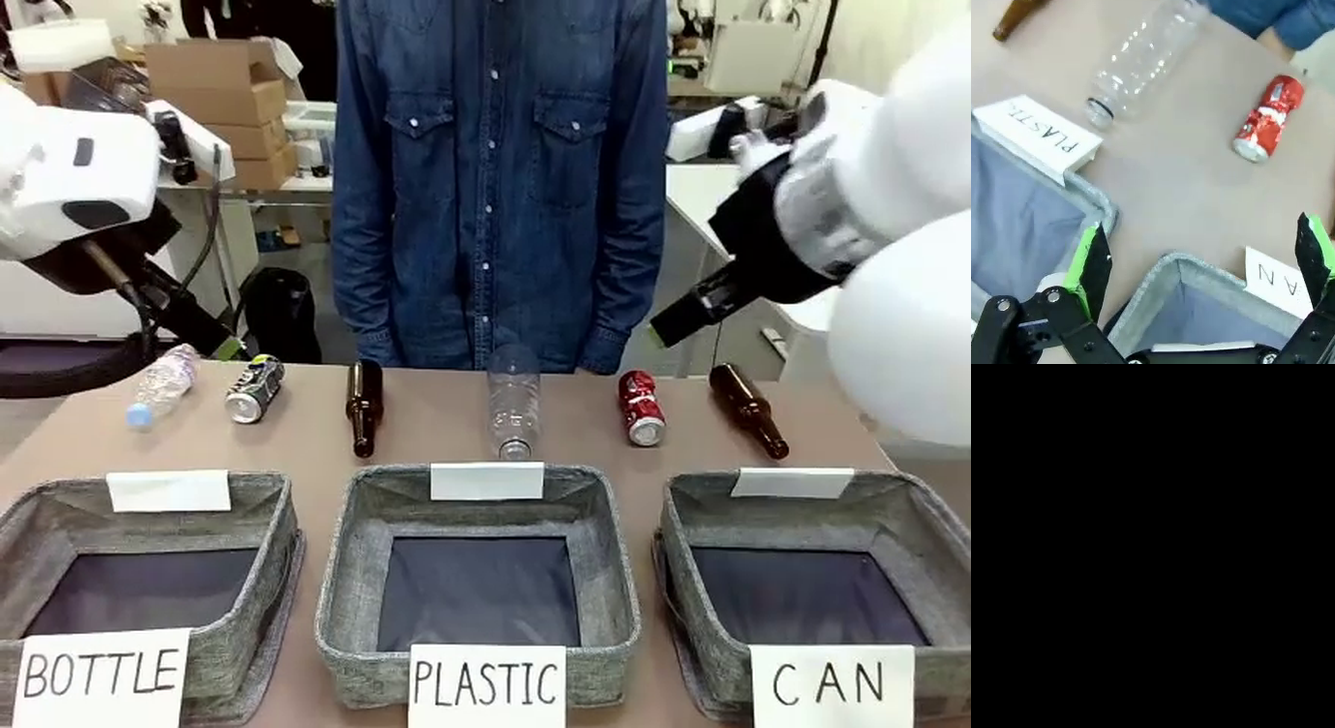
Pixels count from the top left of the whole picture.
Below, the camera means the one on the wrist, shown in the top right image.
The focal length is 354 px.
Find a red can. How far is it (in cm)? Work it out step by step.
Pixel: (1268, 117)
Edges: (1245, 159), (1295, 79)
Size in the image = √((1295 - 1245)² + (159 - 79)²) = 94 px
Physical size ≈ 13.4 cm
Depth = focal length × physical size / size in the image = 354 × 13.4 / 94 = 50.5 cm
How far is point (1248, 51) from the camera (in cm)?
53.7
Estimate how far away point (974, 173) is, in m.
0.410
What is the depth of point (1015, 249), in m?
0.395
